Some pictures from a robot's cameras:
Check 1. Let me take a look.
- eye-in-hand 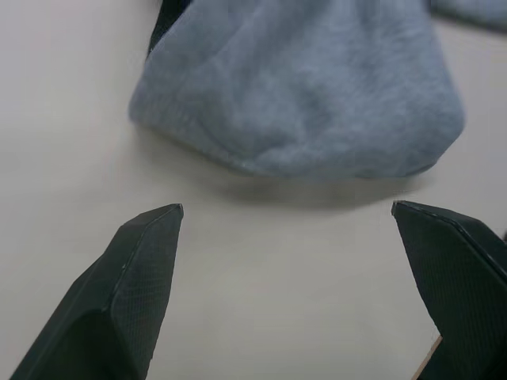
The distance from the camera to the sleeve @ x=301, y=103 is 15.8 centimetres.
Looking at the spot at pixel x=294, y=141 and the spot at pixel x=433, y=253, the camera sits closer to the spot at pixel x=433, y=253.
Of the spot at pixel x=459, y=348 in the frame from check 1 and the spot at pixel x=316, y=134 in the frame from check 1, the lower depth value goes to the spot at pixel x=459, y=348 in the frame from check 1.
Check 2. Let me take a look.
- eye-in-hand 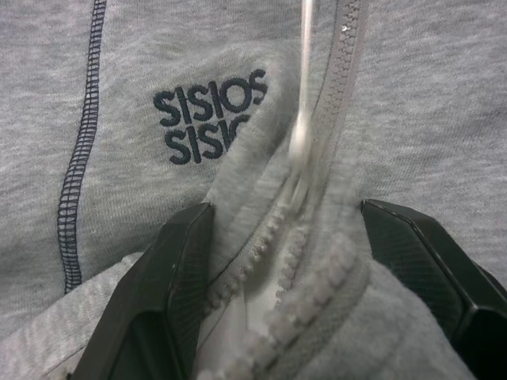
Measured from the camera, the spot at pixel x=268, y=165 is 9.9 centimetres away.
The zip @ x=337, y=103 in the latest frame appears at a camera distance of 10.1 centimetres.
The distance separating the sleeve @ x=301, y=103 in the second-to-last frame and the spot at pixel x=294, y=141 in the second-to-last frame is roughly 2.1 centimetres.
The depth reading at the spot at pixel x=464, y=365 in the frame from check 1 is 6.7 centimetres.
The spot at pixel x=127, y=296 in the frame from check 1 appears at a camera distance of 6.1 centimetres.
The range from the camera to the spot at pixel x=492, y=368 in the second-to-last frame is 6.1 centimetres.
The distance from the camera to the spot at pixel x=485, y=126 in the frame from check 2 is 9.8 centimetres.
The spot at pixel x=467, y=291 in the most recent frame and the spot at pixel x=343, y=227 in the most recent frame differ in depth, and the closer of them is the spot at pixel x=467, y=291 in the most recent frame.
